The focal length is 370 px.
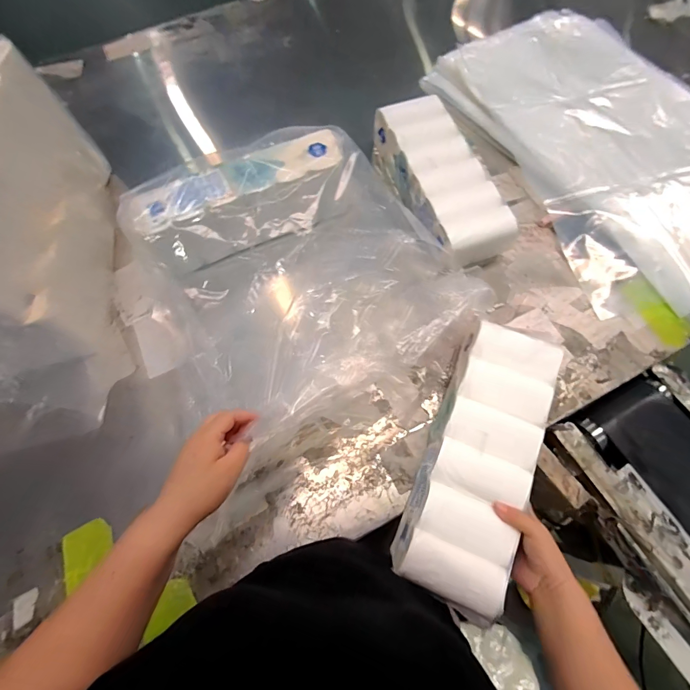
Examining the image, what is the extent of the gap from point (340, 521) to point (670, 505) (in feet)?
1.628

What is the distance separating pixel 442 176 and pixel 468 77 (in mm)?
357

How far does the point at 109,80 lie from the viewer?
97.6 centimetres

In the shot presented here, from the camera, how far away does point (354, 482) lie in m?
0.573

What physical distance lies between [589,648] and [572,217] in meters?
0.669

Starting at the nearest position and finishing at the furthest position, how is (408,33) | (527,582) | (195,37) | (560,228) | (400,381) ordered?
(527,582), (400,381), (560,228), (195,37), (408,33)

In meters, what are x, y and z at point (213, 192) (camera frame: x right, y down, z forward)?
(-0.227, -0.263, 0.639)

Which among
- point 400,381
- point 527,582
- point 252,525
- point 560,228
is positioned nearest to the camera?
point 527,582

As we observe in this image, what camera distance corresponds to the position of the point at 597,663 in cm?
35.8

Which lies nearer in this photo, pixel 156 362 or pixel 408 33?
pixel 156 362

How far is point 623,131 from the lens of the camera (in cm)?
77.0

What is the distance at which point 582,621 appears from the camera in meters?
0.391

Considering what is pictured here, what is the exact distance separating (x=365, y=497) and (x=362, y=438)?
3.44 inches

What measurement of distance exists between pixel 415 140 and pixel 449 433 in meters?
0.561

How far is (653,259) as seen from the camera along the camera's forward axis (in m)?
0.678

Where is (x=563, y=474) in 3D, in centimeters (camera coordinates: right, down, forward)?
(33.6, 19.9, 56.7)

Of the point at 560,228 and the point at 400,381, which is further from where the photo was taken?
the point at 560,228

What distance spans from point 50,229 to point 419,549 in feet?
2.445

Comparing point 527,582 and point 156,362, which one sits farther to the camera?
point 156,362

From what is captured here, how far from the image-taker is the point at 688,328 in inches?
25.27

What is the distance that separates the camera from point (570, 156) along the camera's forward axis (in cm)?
78.6

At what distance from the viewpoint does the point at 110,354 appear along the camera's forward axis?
0.650 metres

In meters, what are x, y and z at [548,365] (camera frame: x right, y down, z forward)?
(0.296, 0.030, 0.537)
